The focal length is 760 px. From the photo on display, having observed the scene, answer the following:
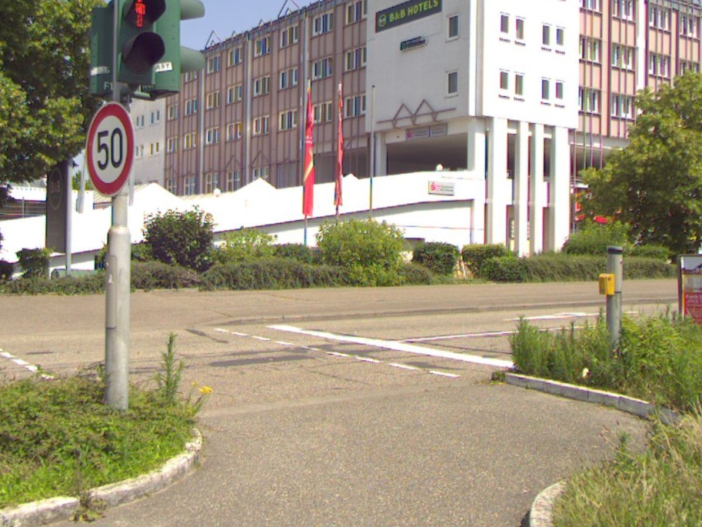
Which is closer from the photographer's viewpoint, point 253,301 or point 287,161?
point 253,301

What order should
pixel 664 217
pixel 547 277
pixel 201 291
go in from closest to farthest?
1. pixel 201 291
2. pixel 547 277
3. pixel 664 217

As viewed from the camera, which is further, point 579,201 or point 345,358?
point 579,201

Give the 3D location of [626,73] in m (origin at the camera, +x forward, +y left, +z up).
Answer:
(49.99, -16.49, 11.25)

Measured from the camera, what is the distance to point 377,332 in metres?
13.2

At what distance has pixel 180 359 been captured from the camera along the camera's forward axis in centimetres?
976

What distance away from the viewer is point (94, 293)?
17498mm

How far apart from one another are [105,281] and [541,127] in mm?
31520

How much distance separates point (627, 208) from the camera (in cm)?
3847

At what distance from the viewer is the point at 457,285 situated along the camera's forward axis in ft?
78.7

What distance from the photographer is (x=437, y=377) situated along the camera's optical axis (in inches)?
348

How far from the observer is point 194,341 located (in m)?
11.4

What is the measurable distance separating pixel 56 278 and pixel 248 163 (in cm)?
3962

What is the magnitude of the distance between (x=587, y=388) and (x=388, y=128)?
3928 cm

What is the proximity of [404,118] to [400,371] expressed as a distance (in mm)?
35977

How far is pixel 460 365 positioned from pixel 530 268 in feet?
67.5

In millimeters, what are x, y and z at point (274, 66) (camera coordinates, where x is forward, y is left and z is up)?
(54201, 5483, 13661)

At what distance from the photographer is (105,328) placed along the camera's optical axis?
12.9 metres

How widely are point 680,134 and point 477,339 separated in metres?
26.4

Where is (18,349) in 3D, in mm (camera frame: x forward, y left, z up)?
(9943, 4596, -1179)

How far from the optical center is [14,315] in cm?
1380

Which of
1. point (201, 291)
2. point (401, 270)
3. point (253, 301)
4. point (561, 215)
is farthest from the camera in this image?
point (561, 215)

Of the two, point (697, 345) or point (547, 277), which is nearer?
point (697, 345)
